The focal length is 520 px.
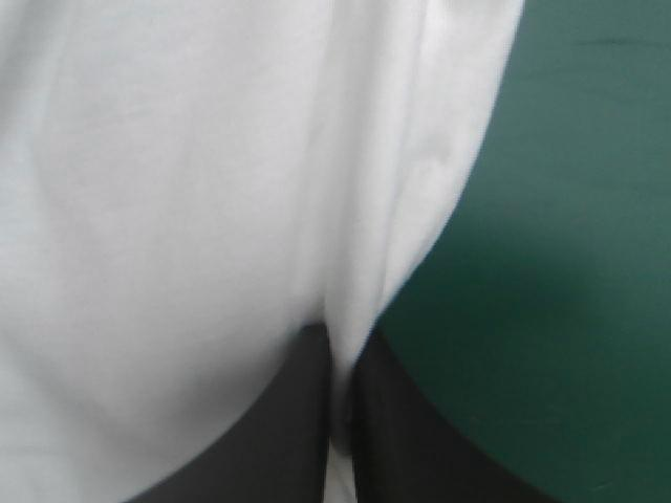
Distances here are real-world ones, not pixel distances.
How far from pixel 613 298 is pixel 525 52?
53mm

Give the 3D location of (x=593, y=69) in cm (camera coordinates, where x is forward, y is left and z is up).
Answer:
(9.4, -4.7, 2.8)

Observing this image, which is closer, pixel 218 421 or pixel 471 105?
pixel 471 105

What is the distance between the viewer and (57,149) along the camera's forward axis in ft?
0.357

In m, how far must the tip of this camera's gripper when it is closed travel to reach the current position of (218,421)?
0.033

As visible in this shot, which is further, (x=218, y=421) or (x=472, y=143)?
(x=218, y=421)

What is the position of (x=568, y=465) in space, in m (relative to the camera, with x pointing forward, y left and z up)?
(0.121, -0.054, -0.055)

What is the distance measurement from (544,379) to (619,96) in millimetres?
61

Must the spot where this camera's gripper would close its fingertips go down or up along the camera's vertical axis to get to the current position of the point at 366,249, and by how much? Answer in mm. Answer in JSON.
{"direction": "up", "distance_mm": 28}

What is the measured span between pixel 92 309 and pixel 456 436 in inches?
3.32

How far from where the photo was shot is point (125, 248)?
0.374ft

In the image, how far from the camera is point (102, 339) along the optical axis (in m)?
0.120

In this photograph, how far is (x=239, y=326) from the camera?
0.386 ft

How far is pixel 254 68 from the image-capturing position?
103 mm

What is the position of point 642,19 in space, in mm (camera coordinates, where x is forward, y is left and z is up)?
(90, -53, 36)

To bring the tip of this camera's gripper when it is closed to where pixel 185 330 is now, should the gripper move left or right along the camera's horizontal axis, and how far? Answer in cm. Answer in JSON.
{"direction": "left", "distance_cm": 3.5}

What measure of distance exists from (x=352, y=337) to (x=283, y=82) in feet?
0.179

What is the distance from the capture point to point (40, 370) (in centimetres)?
12.2

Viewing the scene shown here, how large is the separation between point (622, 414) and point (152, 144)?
118 millimetres

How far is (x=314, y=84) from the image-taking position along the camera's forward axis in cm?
10.3

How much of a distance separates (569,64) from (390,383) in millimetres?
66

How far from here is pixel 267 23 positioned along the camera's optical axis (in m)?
0.101

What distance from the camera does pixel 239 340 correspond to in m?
0.119

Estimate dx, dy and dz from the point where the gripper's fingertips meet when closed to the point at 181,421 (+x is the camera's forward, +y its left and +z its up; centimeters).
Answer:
(0.3, 3.8, -1.5)
